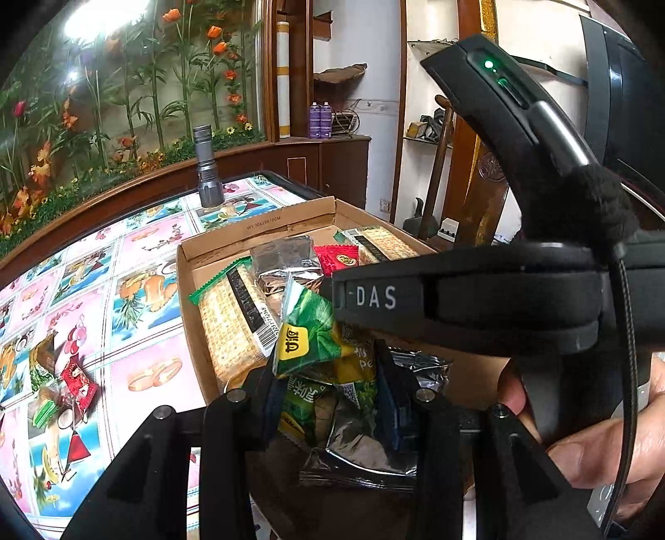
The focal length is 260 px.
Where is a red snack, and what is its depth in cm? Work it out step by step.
Pixel: (333, 257)
Edges: (319, 261), (358, 258)
Apparent size = sqrt((358 - 319)^2 + (261 - 258)^2) = 39 px
Actual size: about 2.8 cm
Depth = focal length * actual size / apparent size = 260 * 2.8 / 39 = 18.7 cm
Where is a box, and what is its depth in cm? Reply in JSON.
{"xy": [206, 254], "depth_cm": 25.8}
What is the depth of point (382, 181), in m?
1.54
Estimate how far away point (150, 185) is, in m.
0.89
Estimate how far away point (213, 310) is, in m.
0.16
